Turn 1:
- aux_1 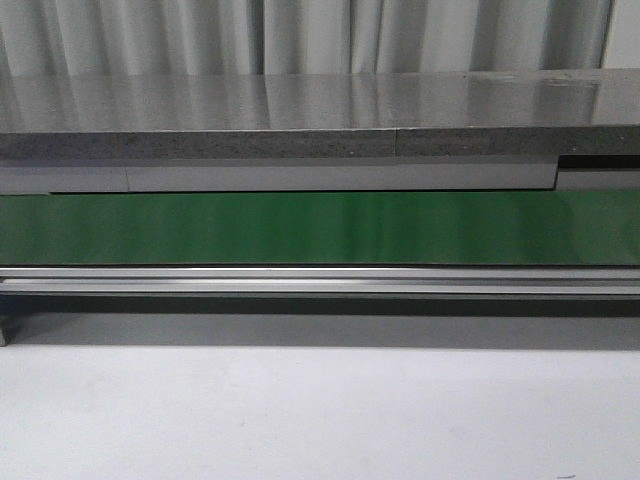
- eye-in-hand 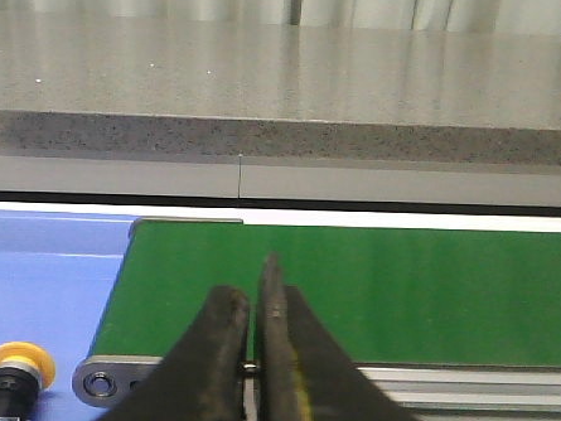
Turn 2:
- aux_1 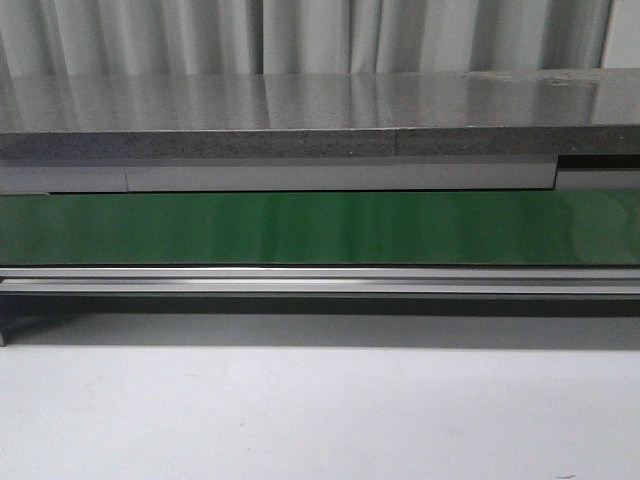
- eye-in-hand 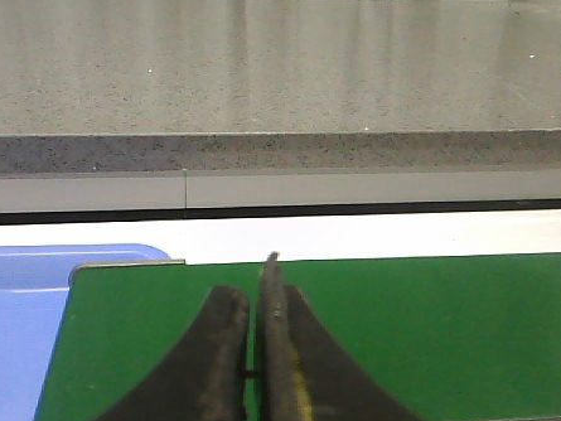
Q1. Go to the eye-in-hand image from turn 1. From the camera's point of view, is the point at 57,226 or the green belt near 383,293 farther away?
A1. point at 57,226

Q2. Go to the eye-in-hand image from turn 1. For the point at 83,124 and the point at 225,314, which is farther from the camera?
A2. point at 83,124

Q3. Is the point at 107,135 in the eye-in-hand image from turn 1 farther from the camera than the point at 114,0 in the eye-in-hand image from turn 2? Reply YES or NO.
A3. NO

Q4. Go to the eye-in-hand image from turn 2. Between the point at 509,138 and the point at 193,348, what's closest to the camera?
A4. point at 193,348

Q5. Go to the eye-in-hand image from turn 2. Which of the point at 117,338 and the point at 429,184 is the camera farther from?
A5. point at 429,184

